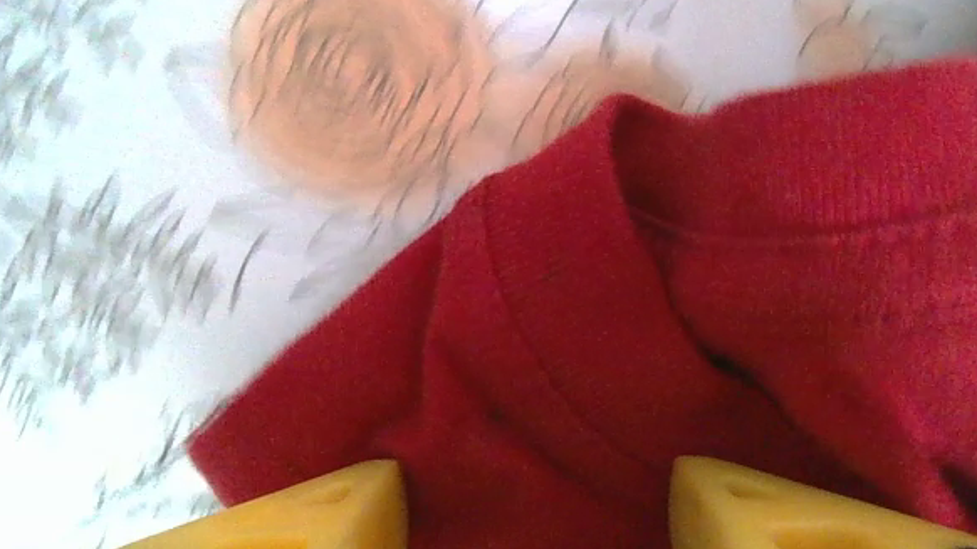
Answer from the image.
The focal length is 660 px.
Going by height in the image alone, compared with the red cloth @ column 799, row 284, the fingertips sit lower.
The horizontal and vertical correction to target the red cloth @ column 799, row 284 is 3.2cm to the right and 3.2cm up.
